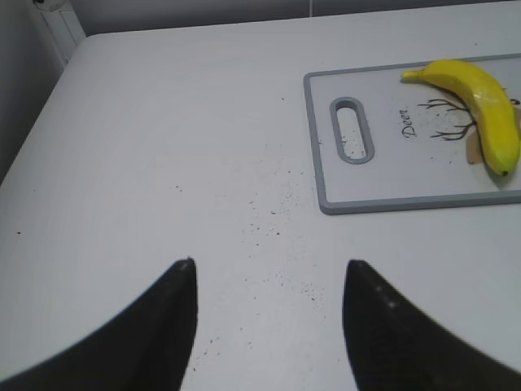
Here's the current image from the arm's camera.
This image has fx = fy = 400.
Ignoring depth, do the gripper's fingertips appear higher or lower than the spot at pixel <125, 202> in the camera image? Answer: Lower.
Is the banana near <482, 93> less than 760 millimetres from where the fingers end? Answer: Yes.
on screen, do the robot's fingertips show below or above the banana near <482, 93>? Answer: Below.
